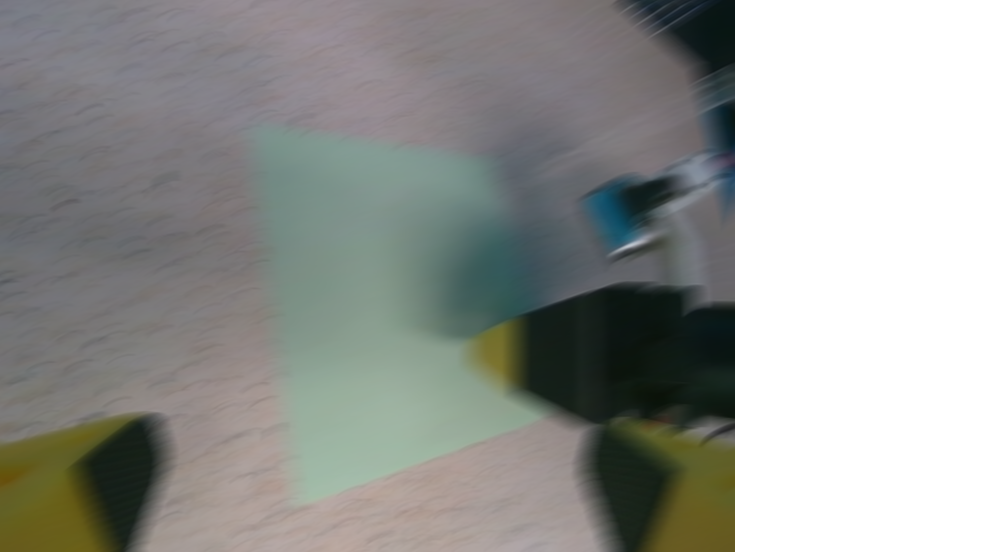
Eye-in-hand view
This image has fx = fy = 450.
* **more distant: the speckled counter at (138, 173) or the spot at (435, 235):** spot at (435, 235)
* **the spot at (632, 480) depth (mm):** 77
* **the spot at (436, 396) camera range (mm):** 259
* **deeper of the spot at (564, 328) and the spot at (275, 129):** spot at (275, 129)
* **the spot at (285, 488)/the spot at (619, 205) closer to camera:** spot at (285, 488)
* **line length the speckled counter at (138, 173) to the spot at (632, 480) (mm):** 207
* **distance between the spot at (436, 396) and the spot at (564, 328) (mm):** 87
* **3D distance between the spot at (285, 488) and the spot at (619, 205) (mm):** 216
